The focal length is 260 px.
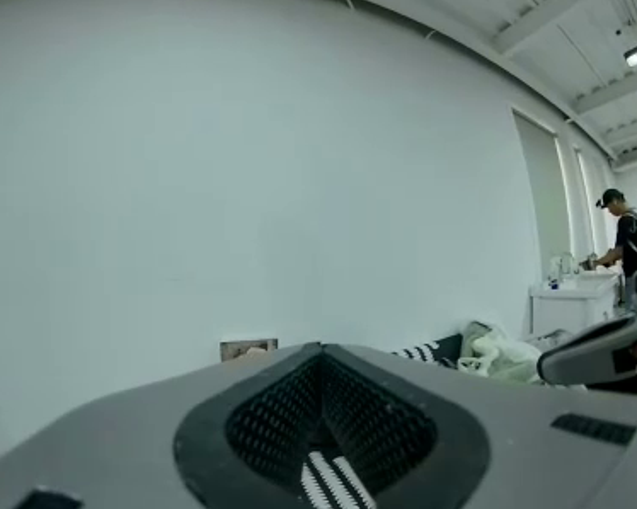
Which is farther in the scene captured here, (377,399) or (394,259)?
(394,259)

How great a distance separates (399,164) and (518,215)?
1040 mm

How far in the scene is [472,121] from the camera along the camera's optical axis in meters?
1.39

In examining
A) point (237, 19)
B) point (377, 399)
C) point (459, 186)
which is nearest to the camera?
point (377, 399)

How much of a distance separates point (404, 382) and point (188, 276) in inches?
38.68

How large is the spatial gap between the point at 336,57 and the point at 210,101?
70.4 centimetres

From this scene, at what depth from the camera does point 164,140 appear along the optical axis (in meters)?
0.88

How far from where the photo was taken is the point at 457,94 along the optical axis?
136.0cm

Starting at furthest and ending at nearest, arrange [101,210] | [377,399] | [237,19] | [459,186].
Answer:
[459,186] → [237,19] → [101,210] → [377,399]

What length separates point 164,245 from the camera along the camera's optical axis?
88.4cm

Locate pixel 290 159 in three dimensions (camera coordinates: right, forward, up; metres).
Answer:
(-0.120, 1.029, 0.401)

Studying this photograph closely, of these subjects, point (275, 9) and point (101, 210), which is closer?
point (101, 210)

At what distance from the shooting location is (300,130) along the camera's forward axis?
1.04 meters

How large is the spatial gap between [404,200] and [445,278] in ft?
1.52

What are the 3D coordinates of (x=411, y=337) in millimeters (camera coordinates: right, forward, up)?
(441, 1189, -408)

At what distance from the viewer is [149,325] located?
0.87 meters

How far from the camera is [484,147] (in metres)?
1.41

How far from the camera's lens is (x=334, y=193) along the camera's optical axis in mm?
1085

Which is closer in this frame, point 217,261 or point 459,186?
point 217,261

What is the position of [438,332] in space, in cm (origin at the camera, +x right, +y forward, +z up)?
(60.7, 124.0, -41.2)

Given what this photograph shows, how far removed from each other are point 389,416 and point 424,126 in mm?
1515

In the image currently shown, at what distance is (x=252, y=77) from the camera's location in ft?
3.21

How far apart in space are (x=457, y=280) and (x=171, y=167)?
1458 millimetres
